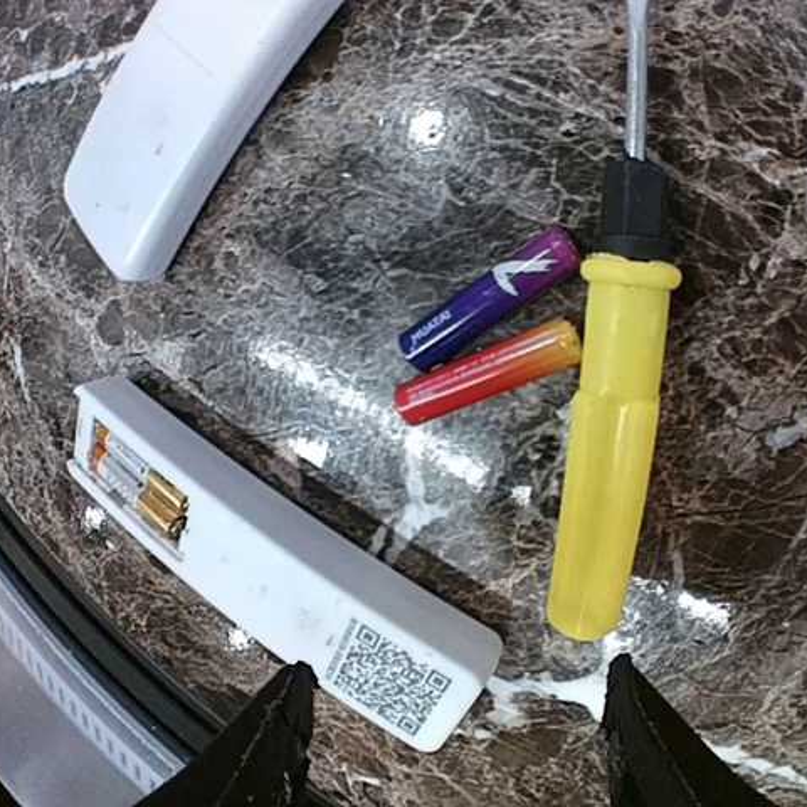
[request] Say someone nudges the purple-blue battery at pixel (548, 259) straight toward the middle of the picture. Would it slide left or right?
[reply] Left
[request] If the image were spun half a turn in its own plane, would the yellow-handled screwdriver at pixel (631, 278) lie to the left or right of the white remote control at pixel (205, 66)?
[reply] Left
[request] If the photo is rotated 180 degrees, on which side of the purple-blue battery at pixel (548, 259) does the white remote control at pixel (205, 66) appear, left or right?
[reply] Right
